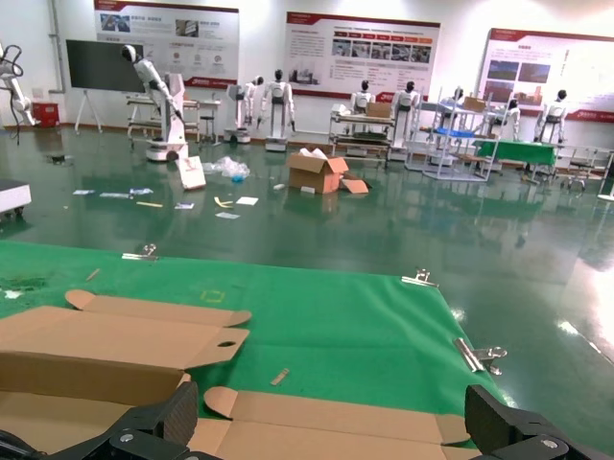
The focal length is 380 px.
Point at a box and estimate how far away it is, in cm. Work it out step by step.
Pixel: (317, 172)
Opposite edges: (290, 171), (340, 176)
Size in pixels = √((340 − 290)² + (176 − 171)²) = 50 px
True size ≈ 60.1 cm
Depth = focal length × true size ÷ size in pixels = 380 × 60.1 ÷ 50 = 456.8 cm
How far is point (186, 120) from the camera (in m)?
7.18
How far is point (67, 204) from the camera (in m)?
3.39
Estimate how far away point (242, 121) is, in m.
7.48
